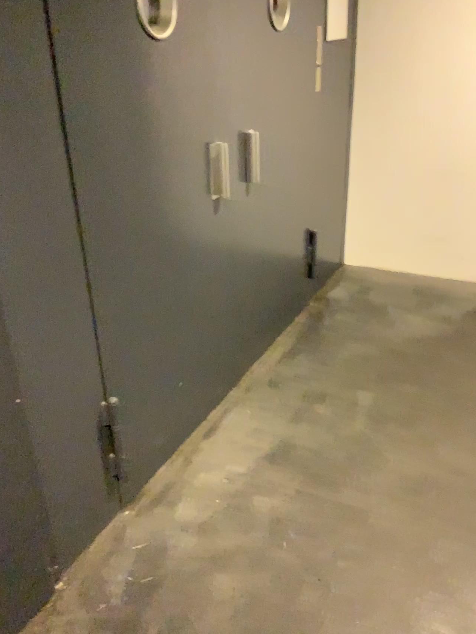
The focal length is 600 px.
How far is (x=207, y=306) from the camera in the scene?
94.6 inches

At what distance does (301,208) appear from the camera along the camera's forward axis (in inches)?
125

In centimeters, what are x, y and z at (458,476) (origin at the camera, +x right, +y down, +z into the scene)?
(78, 56, 213)

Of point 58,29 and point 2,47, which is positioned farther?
point 58,29

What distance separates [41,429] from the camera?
163 cm

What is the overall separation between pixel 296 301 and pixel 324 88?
1170 millimetres

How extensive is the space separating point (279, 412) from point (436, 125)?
6.43ft

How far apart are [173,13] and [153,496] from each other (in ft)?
5.21

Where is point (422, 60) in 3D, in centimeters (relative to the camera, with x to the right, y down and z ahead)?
(102, -141, 324)

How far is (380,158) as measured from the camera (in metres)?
3.59

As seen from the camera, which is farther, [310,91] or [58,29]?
[310,91]

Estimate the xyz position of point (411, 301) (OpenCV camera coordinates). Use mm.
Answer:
(995, -92, 3433)

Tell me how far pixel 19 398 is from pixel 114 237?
541 millimetres

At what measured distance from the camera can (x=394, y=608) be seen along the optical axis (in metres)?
1.69

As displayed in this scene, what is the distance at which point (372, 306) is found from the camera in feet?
11.1

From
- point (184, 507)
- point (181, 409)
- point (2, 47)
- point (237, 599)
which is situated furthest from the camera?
point (181, 409)

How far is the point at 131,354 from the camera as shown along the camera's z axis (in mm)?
1972

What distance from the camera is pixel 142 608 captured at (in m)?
1.72

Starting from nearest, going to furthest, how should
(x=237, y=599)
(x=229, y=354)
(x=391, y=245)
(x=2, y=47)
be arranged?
(x=2, y=47) → (x=237, y=599) → (x=229, y=354) → (x=391, y=245)

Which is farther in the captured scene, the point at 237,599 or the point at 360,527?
the point at 360,527

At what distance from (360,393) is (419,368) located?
35 centimetres

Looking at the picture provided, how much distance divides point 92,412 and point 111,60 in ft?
3.37

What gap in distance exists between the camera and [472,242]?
352 cm
